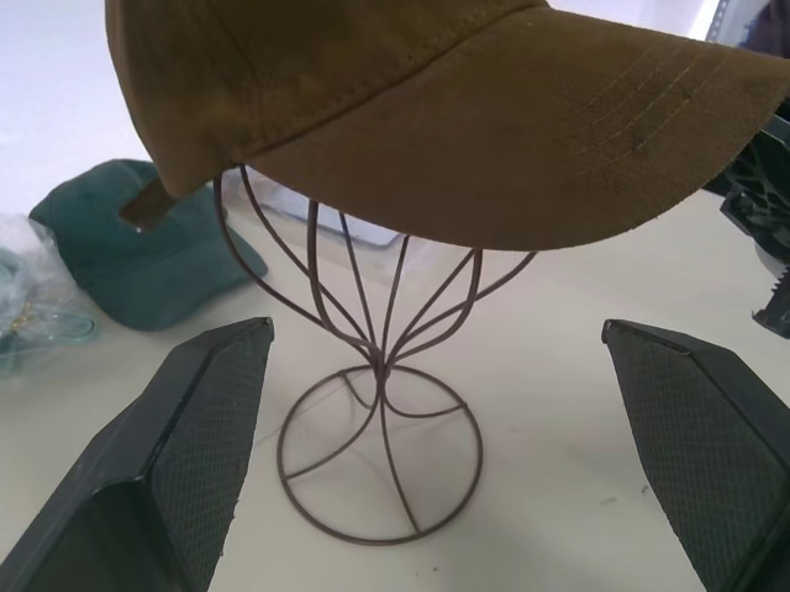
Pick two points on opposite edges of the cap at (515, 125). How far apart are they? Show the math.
Actual size ~ 17.0 cm
Edges: (135, 125), (762, 125)
Apparent size = 762 - 135 = 627 px
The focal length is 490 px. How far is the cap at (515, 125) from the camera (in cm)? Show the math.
Depth = focal length * actual size / apparent size = 490 * 17.0 / 627 = 13.3 cm
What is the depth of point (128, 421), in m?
0.06
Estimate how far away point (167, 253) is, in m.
0.49
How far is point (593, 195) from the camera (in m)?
0.13
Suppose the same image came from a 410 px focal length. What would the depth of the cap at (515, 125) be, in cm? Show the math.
Depth = focal length * actual size / apparent size = 410 * 17.0 / 627 = 11.1 cm
